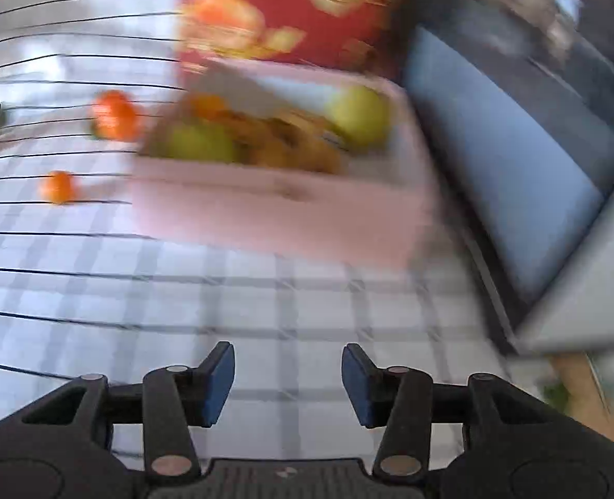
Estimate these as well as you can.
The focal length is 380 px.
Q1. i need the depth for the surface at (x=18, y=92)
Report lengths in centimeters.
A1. Roughly 37.0 centimeters.

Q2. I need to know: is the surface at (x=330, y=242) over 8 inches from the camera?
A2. Yes

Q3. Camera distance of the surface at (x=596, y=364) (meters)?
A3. Roughly 0.219 meters from the viewpoint.

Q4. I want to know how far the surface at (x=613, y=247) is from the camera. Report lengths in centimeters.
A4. 14.7 centimeters.

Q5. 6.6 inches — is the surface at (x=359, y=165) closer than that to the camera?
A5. No

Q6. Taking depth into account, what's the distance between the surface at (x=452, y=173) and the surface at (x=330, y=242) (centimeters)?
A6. Estimated: 13.7 centimeters.

